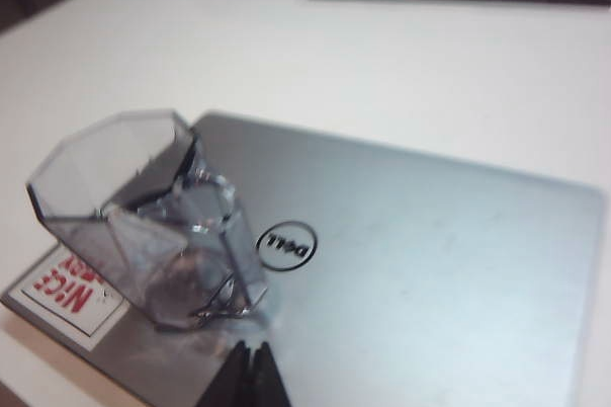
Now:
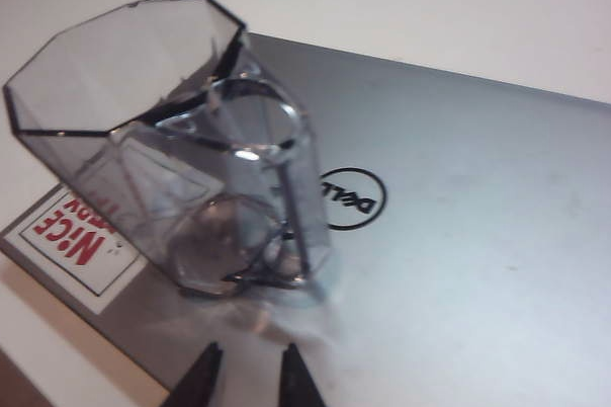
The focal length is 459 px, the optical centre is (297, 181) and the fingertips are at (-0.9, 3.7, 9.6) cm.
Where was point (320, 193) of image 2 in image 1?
[266, 244]
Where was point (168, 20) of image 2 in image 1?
[144, 128]
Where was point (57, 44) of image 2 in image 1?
[66, 154]
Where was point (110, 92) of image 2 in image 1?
[101, 180]
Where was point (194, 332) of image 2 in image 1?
[168, 359]
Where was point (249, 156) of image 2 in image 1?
[200, 229]
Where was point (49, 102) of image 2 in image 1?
[58, 193]
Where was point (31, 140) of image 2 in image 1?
[49, 222]
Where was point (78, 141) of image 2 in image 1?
[81, 222]
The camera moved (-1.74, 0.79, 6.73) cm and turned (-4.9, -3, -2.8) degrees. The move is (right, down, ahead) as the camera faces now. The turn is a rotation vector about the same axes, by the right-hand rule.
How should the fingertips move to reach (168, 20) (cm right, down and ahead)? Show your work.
In image 1: (144, 128)
Lens distortion: small
Without the rotation = (144, 128) rotated by (4.9, 3, 2.8) degrees = (172, 82)
Shift in y = 82 - 20 = 62 px
Pixels from centre = 82 - 181 = -99 px
Depth = (focal length * move down - pixels from centre * move ahead) / shift = (459 * 0.79 - (-99) * 6.73) / 62 = (362.61 - (-666.27)) / 62 = 1028.88 / 62 = 16.6 cm
Right of the camera = (x - centre x) * depth / focal length = (168 - 297) * 16.6 / 459 = -4.7 cm
Down from the camera = (y - centre y) * depth / focal length = (20 - 181) * 16.6 / 459 = -5.8 cm
Offset = (right, down, depth) - fingertips = (-4.7, -5.8, 16.6) - (-0.9, 3.7, 9.6) = (-3.8, -9.5, 7.0) cm
Between the fingers? no
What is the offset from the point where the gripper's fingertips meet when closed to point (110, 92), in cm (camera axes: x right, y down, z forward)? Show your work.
In image 1: (101, 180)
Lens distortion: small
Without the rotation = (101, 180) rotated by (4.9, 3, 2.8) degrees = (129, 132)
Shift in y = 132 - 92 = 40 px
Pixels from centre = 132 - 181 = -49 px
Depth = (focal length * move down - pixels from centre * move ahead) / shift = (459 * 0.79 - (-49) * 6.73) / 40 = (362.61 - (-329.77)) / 40 = 692.38 / 40 = 17.3 cm
Right of the camera = (x - centre x) * depth / focal length = (110 - 297) * 17.3 / 459 = -7.0 cm
Down from the camera = (y - centre y) * depth / focal length = (92 - 181) * 17.3 / 459 = -3.4 cm
Offset = (right, down, depth) - fingertips = (-7.0, -3.4, 17.3) - (-0.9, 3.7, 9.6) = (-6.1, -7.1, 7.7) cm
Between the fingers? no
